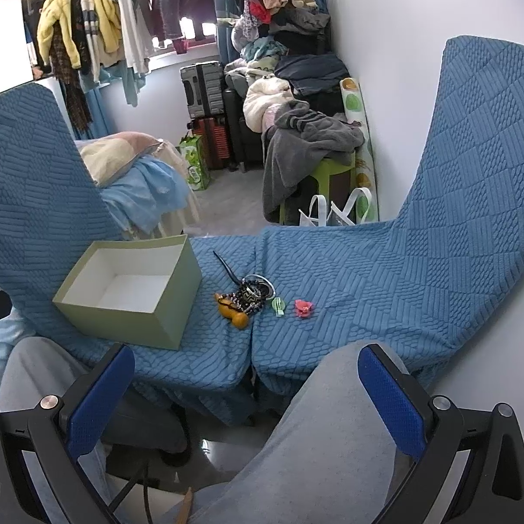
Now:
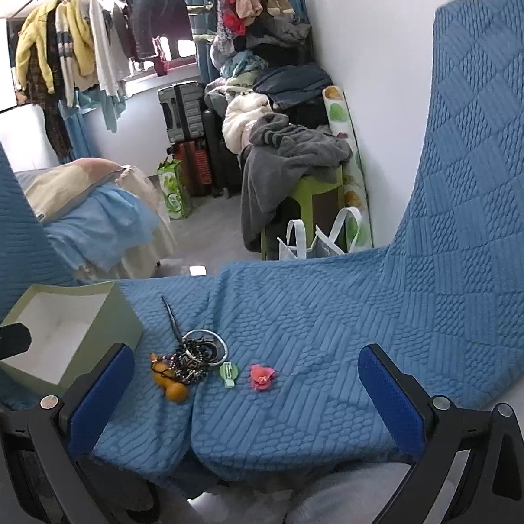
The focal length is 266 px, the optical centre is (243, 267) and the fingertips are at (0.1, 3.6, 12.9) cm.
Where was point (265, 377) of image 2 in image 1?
[306, 307]
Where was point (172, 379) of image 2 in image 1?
[236, 310]
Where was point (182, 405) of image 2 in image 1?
[244, 330]
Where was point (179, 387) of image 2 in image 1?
[242, 316]
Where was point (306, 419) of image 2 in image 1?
[337, 339]
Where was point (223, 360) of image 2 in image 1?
[274, 296]
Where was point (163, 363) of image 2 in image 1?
[227, 298]
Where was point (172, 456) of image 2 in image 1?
[239, 370]
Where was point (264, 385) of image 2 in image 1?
[306, 313]
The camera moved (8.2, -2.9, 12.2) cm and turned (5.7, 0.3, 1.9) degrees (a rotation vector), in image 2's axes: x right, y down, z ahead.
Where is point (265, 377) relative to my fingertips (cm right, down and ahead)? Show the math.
Same point in image 1: (306, 307)
Lens distortion: too large to triangulate
Depth ≈ 30.9 cm
Right of the camera ≈ 2.6 cm
Down from the camera ≈ 13.7 cm
From the fingertips = (right, down, depth) - fingertips = (2.6, 13.7, 30.9) - (0.1, 3.6, 12.9) = (2.5, 10.1, 18.0) cm
Would closing now pinch that exact spot? no
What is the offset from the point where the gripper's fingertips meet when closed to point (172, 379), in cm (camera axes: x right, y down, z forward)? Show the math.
Same point in image 1: (236, 310)
Lens distortion: too large to triangulate
Depth ≈ 31.6 cm
Right of the camera ≈ -9.3 cm
Down from the camera ≈ 14.7 cm
From the fingertips = (right, down, depth) - fingertips = (-9.3, 14.7, 31.6) - (0.1, 3.6, 12.9) = (-9.4, 11.1, 18.7) cm
Would closing now pinch that exact spot? no
